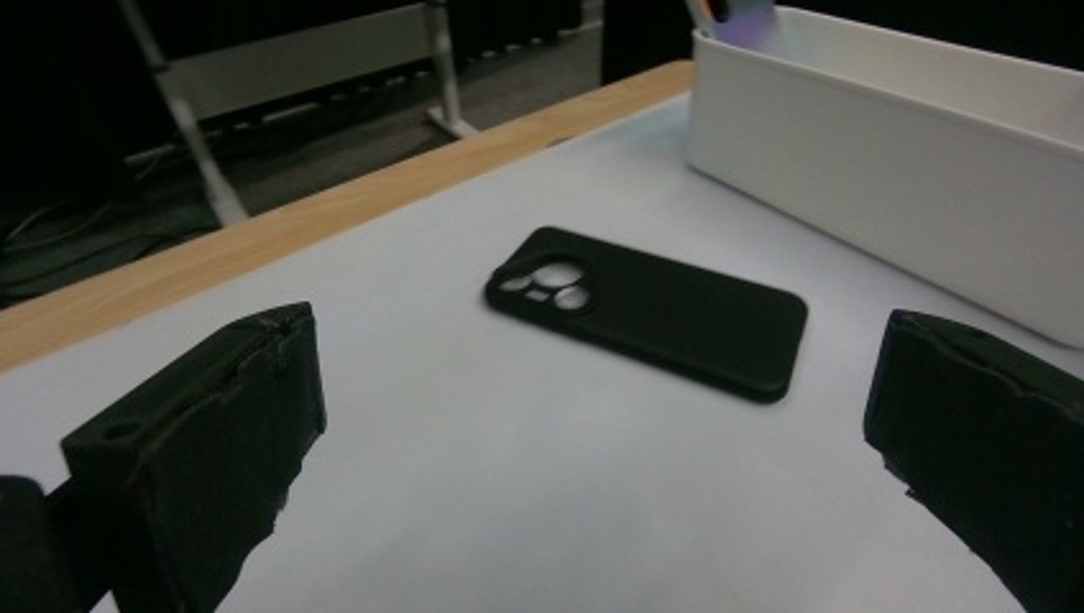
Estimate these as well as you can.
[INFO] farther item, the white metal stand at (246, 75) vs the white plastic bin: The white metal stand.
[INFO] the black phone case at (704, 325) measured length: 6 inches.
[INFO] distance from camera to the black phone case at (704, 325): 11 inches.
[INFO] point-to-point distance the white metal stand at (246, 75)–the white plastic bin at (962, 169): 65 inches.
